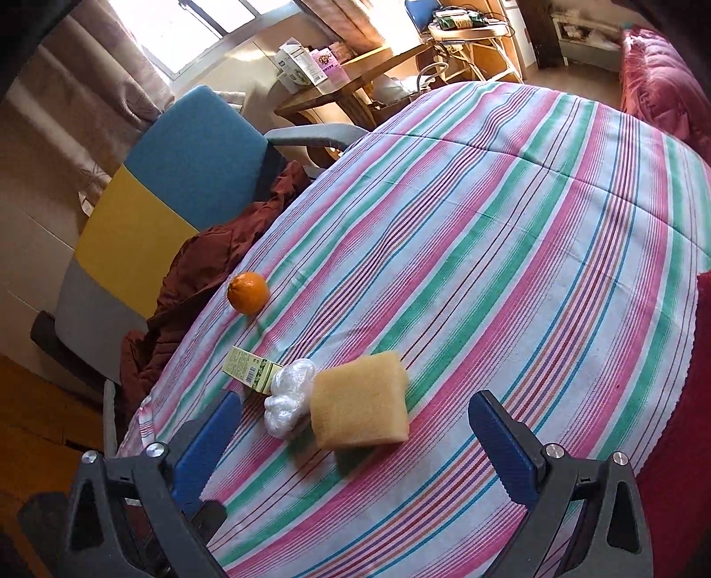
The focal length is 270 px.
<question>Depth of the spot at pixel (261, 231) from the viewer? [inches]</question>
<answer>18.7 in.</answer>
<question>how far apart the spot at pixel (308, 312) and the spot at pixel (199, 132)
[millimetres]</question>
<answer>813 mm.</answer>
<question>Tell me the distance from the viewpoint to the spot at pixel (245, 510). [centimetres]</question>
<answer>20.3 cm.</answer>
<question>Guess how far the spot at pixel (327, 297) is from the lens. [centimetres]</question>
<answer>26.9 cm.</answer>
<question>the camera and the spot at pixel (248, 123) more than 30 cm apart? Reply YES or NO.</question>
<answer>YES.</answer>
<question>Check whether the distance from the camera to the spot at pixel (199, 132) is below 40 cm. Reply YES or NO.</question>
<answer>NO.</answer>
